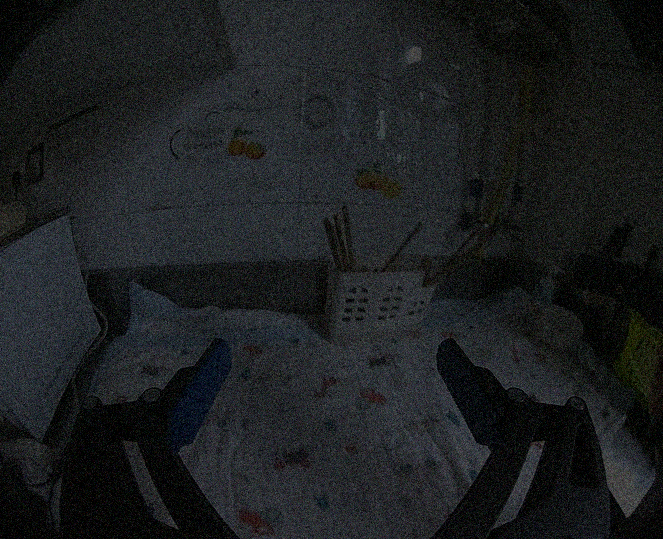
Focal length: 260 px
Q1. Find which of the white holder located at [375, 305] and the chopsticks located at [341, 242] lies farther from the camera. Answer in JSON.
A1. {"estimate": "white holder"}

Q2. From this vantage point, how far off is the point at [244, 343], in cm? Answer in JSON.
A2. {"estimate_cm": 40.6}

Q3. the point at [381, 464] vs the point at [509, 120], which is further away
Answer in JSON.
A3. {"estimate": "point at [509, 120]"}

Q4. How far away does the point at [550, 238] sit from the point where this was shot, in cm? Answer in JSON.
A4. {"estimate_cm": 51.4}

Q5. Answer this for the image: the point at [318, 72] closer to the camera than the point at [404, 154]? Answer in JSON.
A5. {"estimate": true}

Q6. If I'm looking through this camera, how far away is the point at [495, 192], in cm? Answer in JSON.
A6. {"estimate_cm": 53.0}

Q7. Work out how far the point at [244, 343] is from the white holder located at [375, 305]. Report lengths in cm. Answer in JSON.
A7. {"estimate_cm": 23.3}

